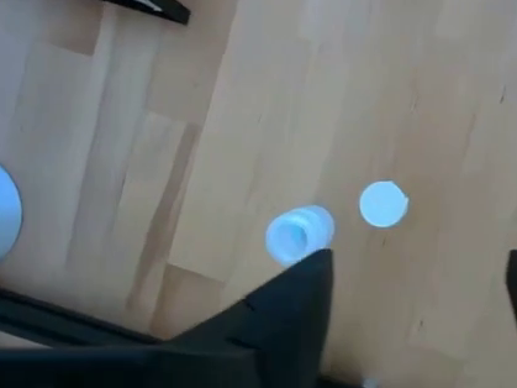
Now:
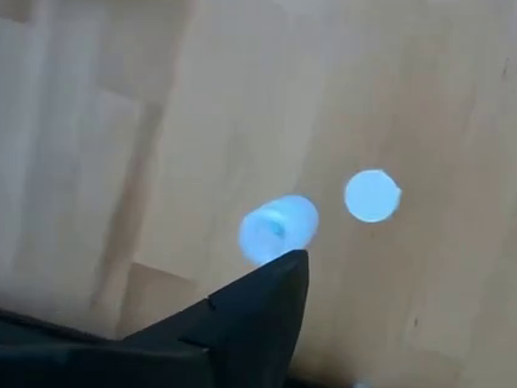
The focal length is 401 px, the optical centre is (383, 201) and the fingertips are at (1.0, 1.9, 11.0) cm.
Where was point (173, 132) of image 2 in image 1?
[208, 149]
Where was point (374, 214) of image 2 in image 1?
[385, 220]
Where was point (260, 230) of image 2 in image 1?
[285, 234]
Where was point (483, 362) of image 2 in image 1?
[482, 364]
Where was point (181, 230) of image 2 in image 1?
[213, 235]
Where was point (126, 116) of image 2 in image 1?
[168, 135]
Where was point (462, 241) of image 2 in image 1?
[463, 248]
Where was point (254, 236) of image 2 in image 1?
[280, 239]
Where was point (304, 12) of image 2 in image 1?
[324, 43]
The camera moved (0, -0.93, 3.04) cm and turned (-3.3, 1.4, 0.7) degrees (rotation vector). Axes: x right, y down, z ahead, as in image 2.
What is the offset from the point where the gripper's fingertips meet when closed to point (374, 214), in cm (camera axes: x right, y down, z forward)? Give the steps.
Match in image 1: (385, 220)
Lens distortion: small
Corrected for the turn = (385, 220) rotated by (3.3, -1.4, -0.7) degrees = (375, 197)
Parallax in y = 197 - 214 = -17 px
Pixels from centre = 197 - 201 = -4 px
Depth = (focal length * move down - pixels from centre * move ahead) / parallax = (401 * (-0.93) - (-4) * 3.04) / (-17) = (-372.93 - (-12.16)) / (-17) = -360.77 / (-17) = 21.2 cm
Right of the camera = (x - centre x) * depth / focal length = (374 - 383) * 21.2 / 401 = -0.5 cm
Down from the camera = (y - centre y) * depth / focal length = (214 - 201) * 21.2 / 401 = 0.7 cm
Offset = (right, down, depth) - fingertips = (-0.5, 0.7, 21.2) - (1.0, 1.9, 11.0) = (-1.5, -1.2, 10.2) cm
If I closed now, would that point be between the fingertips? no
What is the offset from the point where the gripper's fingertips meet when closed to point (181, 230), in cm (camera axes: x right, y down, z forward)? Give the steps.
Match in image 1: (213, 235)
Lens distortion: small
Corrected for the turn = (213, 235) rotated by (3.3, -1.4, -0.7) degrees = (202, 214)
Parallax in x = 202 - 181 = 21 px
Pixels from centre = 202 - 383 = -181 px
Depth = (focal length * move right - pixels from centre * move ahead) / parallax = (401 * 0 - (-181) * 3.04) / 21 = (0 - (-550.24)) / 21 = 550.24 / 21 = 26.2 cm
Right of the camera = (x - centre x) * depth / focal length = (181 - 383) * 26.2 / 401 = -13.2 cm
Down from the camera = (y - centre y) * depth / focal length = (230 - 201) * 26.2 / 401 = 1.9 cm
Offset = (right, down, depth) - fingertips = (-13.2, 1.9, 26.2) - (1.0, 1.9, 11.0) = (-14.2, 0.0, 15.2) cm
If I closed now, would that point be between the fingertips? no
